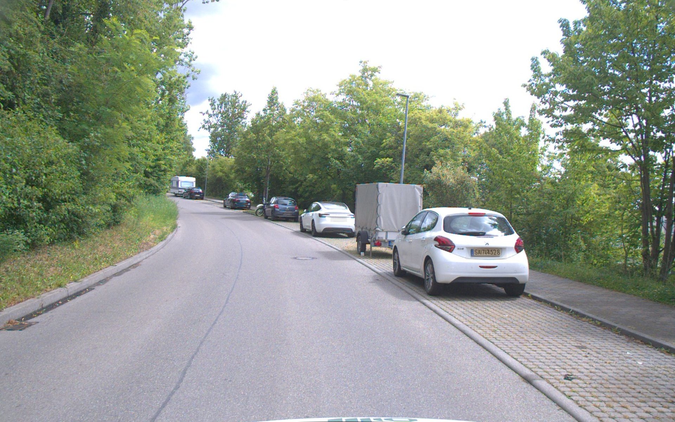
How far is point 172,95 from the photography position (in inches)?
1526

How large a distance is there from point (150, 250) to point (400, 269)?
780 cm

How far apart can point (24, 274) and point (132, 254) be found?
5.50 metres

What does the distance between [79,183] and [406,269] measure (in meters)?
6.74

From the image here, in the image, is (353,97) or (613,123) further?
(353,97)

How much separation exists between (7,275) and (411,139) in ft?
74.2

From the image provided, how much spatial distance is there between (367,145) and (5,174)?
86.7ft

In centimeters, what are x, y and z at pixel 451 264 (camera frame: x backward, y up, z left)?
(-936, -89, -179)

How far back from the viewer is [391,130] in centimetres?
3069

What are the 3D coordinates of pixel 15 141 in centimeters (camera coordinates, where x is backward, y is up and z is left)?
(-738, 82, 426)

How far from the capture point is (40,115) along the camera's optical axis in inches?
459

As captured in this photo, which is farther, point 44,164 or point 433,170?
point 433,170

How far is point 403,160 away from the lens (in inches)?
1120

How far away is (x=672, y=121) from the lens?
13.2 meters

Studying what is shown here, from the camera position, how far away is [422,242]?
10480 mm

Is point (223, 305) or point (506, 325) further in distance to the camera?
point (223, 305)

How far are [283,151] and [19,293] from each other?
1397 inches

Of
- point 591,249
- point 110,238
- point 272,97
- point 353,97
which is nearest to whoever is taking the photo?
point 110,238

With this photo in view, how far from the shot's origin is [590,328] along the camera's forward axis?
730 centimetres

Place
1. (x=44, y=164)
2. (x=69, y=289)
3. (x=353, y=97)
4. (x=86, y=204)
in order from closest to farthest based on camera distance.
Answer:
(x=44, y=164), (x=69, y=289), (x=86, y=204), (x=353, y=97)

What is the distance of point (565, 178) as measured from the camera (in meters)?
16.3

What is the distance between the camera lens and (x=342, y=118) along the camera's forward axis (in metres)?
36.9

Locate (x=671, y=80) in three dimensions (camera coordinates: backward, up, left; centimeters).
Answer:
(-1256, 267, -727)
